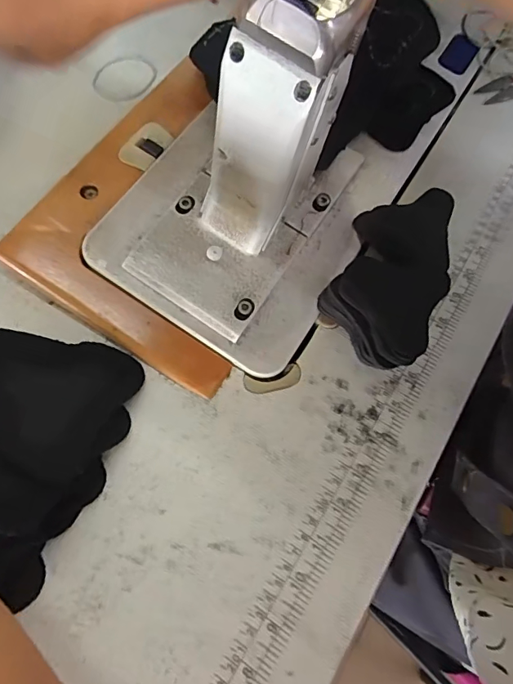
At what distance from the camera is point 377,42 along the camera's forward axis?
15.39 inches

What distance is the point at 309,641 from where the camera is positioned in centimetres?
28.1

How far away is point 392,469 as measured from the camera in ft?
1.040

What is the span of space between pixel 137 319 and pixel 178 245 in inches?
2.48

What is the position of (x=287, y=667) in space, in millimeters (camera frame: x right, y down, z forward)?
(18, 184, 277)

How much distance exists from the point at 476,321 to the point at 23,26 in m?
0.377

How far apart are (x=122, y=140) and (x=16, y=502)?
0.940 ft

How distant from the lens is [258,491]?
1.020ft

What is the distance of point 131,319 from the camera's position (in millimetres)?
336

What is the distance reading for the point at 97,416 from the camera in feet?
1.023

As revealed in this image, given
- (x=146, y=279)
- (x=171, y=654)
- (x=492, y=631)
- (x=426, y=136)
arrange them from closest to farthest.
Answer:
(x=492, y=631) < (x=171, y=654) < (x=146, y=279) < (x=426, y=136)

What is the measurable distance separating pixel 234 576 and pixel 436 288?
0.739 feet

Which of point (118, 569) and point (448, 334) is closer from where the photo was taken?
point (118, 569)

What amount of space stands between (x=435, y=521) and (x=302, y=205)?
257 mm

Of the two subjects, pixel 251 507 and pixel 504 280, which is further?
pixel 504 280

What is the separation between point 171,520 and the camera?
304 mm

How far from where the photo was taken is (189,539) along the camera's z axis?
30.0cm

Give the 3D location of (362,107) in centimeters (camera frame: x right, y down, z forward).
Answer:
(9.1, -20.2, 39.7)

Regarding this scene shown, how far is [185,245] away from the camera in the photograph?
347 millimetres

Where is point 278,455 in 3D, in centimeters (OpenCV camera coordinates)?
(1.5, 7.5, 31.9)

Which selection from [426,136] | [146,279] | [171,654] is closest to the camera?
[171,654]

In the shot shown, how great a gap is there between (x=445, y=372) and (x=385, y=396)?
4.8cm

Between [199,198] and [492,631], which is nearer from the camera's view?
[492,631]
